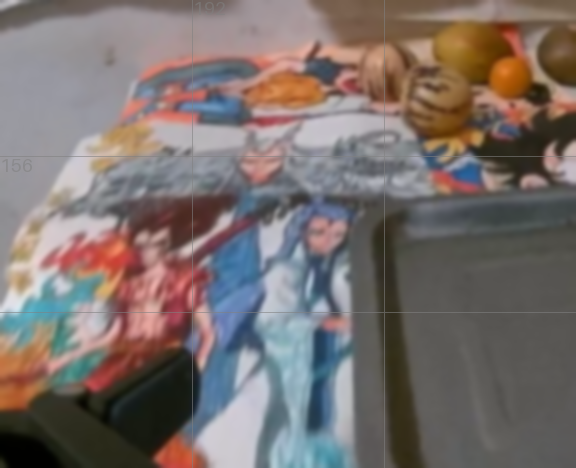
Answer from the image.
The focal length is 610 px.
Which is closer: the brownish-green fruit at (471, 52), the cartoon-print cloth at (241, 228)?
the cartoon-print cloth

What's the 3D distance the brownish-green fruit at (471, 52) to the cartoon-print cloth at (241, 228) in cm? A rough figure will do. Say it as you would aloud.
twenty-seven centimetres

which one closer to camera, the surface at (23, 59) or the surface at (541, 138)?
the surface at (541, 138)

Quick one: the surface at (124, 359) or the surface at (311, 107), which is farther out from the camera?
the surface at (311, 107)

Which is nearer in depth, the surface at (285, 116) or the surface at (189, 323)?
the surface at (189, 323)

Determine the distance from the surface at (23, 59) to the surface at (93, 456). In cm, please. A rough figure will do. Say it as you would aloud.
sixty-two centimetres

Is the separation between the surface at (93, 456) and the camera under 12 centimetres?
yes

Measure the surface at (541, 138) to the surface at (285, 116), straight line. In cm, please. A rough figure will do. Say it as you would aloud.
twenty centimetres

